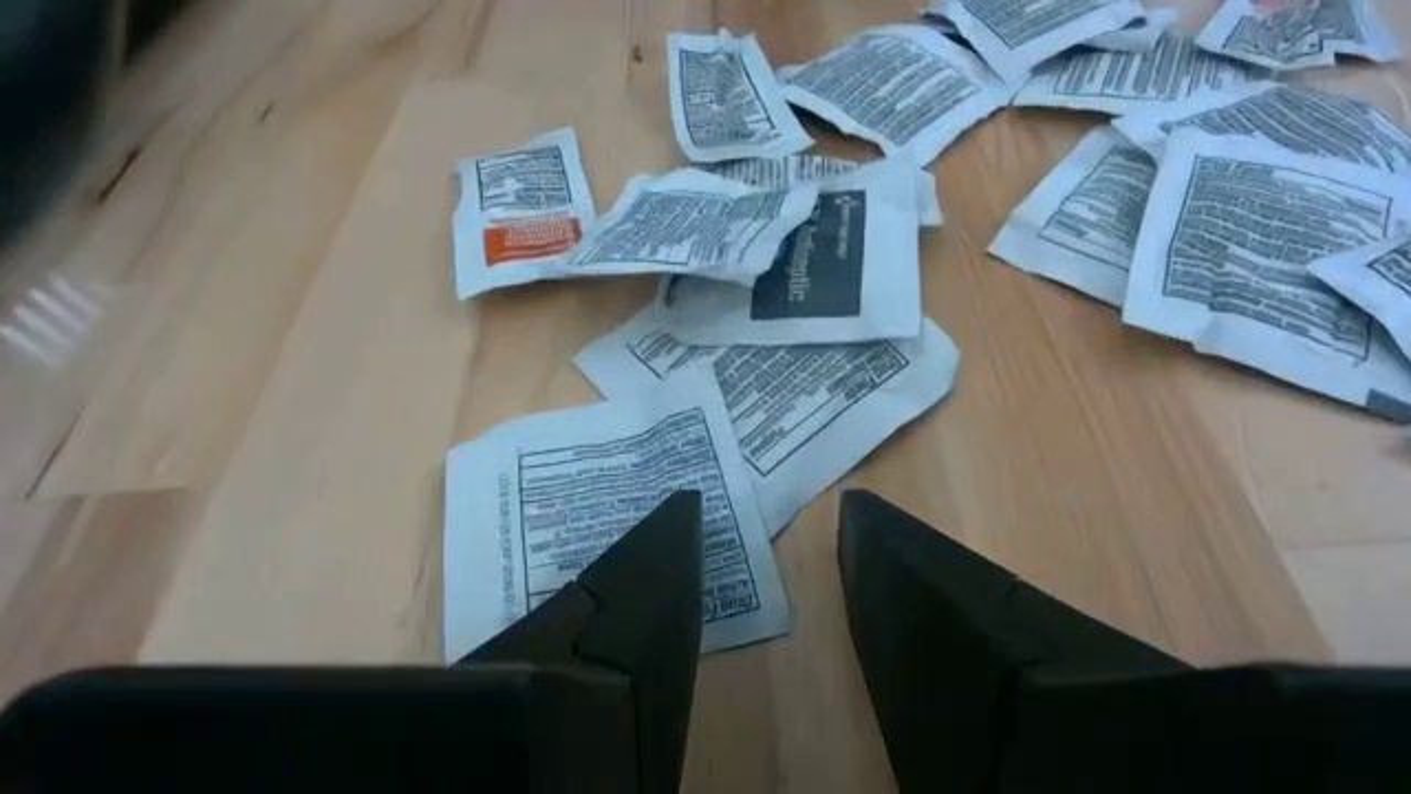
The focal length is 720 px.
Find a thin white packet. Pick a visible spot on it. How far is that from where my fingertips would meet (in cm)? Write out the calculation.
Where the fingertips would meet: at (776, 528), depth ≈ 11.0 cm
Thin white packet: at (525, 212), depth ≈ 16.9 cm
Forward = object depth − fingertip depth = 16.9 − 11.0 = 5.9 cm
Right of the fingertips ≈ -5.4 cm
Down from the fingertips ≈ -6.4 cm
Distance = √(forward² + right² + down²) = √(5.9² + (-5.4)² + (-6.4)²) = 10.2 cm
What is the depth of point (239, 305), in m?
0.163
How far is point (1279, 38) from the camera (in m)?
0.173
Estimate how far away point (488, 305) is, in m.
0.153
